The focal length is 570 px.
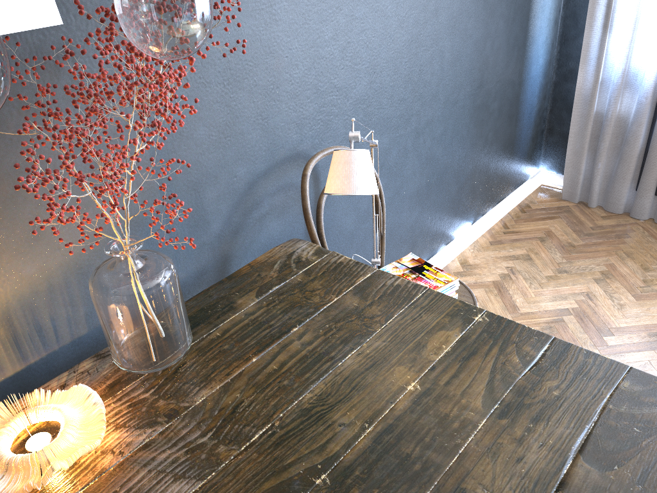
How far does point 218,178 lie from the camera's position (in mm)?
1612

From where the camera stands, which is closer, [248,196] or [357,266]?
[357,266]

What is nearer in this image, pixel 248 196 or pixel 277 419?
pixel 277 419

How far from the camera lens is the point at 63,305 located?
53.8 inches

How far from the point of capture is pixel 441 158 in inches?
101

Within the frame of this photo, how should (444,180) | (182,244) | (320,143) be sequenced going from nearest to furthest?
(182,244), (320,143), (444,180)

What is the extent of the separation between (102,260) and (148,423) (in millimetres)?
472

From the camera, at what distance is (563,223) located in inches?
124

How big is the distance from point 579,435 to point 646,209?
2466mm

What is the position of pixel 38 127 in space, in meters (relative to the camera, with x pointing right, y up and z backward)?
(-0.55, 0.24, -1.08)

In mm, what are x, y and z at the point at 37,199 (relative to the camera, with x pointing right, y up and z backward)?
(-635, 121, -1241)

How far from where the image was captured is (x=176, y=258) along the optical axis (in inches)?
62.4

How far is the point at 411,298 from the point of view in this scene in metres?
1.42

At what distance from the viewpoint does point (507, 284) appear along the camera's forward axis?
2684mm

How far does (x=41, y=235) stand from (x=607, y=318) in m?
2.19

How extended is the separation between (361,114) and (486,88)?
0.97 m

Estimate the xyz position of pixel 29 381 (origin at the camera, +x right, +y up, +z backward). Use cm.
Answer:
(-71, -30, -136)

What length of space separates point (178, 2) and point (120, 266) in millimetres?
676

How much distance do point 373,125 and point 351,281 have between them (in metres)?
0.81

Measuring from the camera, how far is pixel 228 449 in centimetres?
106

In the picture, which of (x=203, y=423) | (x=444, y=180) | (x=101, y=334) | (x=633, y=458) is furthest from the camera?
(x=444, y=180)

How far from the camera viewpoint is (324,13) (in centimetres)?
173

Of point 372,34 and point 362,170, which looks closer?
point 362,170
